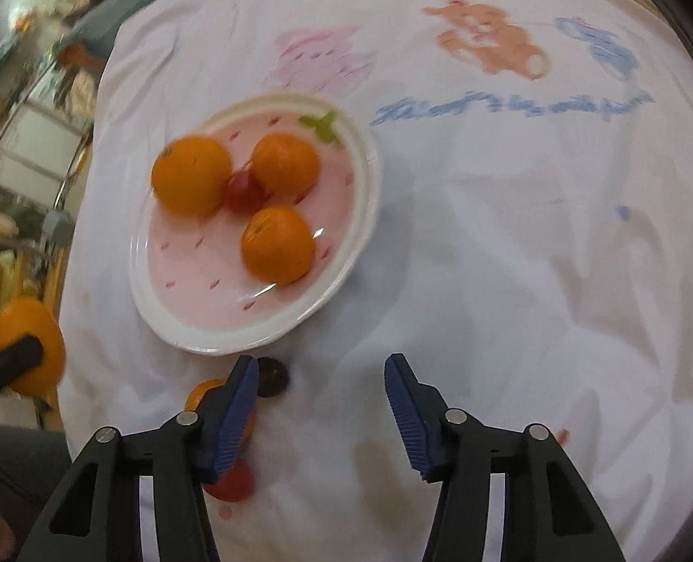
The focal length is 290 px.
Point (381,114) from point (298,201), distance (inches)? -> around 3.3 inches
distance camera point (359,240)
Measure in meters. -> around 0.145 meters
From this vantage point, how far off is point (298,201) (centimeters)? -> around 18.3 centimeters
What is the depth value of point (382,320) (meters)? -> around 0.145 meters
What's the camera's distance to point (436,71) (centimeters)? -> around 17.5 centimeters
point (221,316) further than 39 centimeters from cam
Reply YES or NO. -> NO
